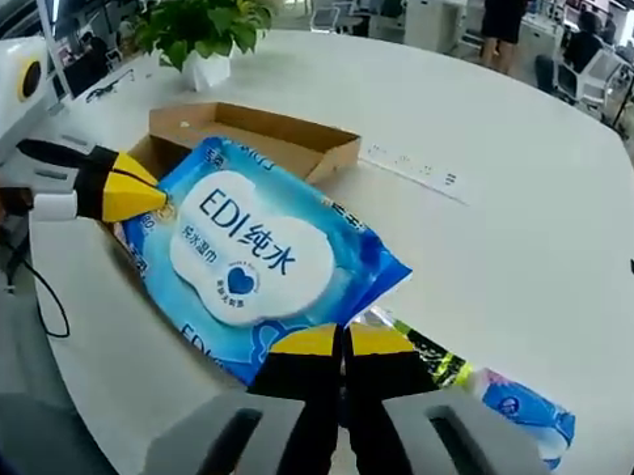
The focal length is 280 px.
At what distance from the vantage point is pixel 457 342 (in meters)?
0.239

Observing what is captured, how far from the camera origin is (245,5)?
18.71 inches

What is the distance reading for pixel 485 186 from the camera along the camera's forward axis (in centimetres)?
34.7

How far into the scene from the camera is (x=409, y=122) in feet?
1.477

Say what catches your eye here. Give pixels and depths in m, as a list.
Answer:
- white table [510, 208]: 0.320 m
- open box [263, 135]: 0.432 m
- white power strip [411, 169]: 0.380 m
- potted plant [202, 28]: 0.455 m
- blue wipes pack [263, 257]: 0.145 m

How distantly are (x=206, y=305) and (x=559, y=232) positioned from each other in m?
0.433

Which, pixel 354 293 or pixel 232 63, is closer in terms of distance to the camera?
pixel 354 293

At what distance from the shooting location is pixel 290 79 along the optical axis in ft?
1.963

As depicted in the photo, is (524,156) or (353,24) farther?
(353,24)

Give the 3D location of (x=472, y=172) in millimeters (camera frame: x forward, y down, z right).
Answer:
(365, -96, 237)

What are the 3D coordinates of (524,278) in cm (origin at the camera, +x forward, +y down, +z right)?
(26.1, 5.8, 24.5)

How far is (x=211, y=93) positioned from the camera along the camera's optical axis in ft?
1.990

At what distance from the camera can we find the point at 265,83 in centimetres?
60.1

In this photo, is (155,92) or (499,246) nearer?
(499,246)

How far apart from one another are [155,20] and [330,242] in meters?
0.672

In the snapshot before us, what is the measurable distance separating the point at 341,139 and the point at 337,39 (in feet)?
2.267

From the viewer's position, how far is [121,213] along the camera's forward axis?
144 mm

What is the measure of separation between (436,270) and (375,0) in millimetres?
4938
